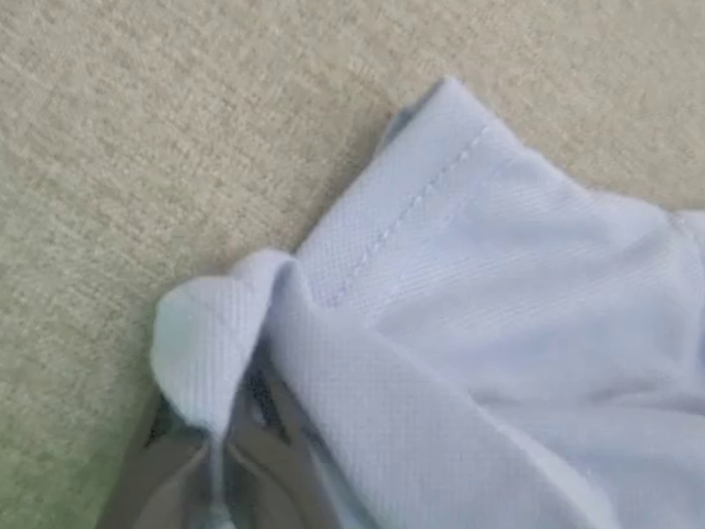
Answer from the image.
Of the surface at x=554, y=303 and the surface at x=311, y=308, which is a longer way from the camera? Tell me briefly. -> Looks like the surface at x=554, y=303.
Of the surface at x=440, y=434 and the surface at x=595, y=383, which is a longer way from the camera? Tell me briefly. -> Looks like the surface at x=595, y=383.
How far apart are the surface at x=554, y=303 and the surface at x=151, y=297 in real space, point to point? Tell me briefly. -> 3.4 in or so.
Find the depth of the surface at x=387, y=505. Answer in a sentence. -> It's 4.4 in away.
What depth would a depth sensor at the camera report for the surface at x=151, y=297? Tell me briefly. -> About 3.8 in.
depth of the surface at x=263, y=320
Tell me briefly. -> Roughly 4.2 in.
